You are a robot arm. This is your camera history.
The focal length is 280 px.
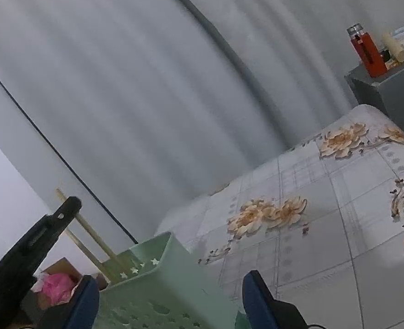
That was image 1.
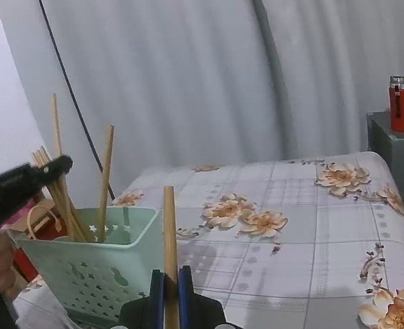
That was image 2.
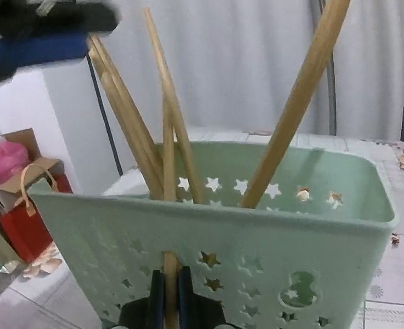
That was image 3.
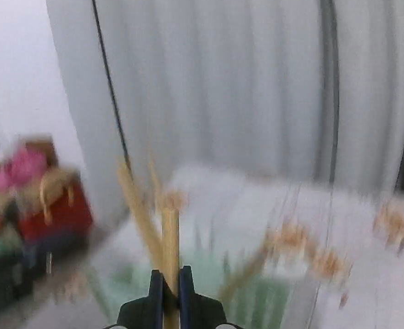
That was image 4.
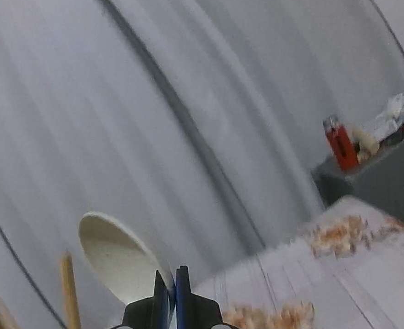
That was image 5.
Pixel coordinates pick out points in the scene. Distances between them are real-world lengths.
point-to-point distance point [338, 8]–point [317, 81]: 41.4 centimetres
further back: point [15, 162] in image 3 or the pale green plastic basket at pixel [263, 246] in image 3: point [15, 162] in image 3
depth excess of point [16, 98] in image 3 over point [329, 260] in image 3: 93.2 centimetres
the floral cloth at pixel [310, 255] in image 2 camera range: 33.5 centimetres
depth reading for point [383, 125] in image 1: 44.5 centimetres
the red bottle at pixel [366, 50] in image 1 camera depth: 78.4 centimetres
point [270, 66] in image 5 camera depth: 110.9 centimetres
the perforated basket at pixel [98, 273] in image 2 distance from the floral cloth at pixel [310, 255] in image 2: 25.8 centimetres
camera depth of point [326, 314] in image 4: 31.0 centimetres
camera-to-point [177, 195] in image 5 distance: 103.8 centimetres
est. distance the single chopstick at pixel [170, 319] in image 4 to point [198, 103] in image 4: 114.3 centimetres
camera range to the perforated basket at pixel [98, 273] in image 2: 23.7 centimetres
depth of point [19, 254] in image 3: 96.9 centimetres
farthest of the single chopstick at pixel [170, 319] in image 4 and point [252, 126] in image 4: point [252, 126] in image 4
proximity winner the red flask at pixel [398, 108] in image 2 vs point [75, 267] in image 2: point [75, 267] in image 2
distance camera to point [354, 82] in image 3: 80.2 centimetres
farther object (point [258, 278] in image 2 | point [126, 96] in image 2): point [126, 96] in image 2
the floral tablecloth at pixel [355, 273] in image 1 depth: 23.9 centimetres
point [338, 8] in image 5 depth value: 107.1 centimetres
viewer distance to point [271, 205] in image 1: 47.2 centimetres
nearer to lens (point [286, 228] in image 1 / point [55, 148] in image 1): point [286, 228] in image 1
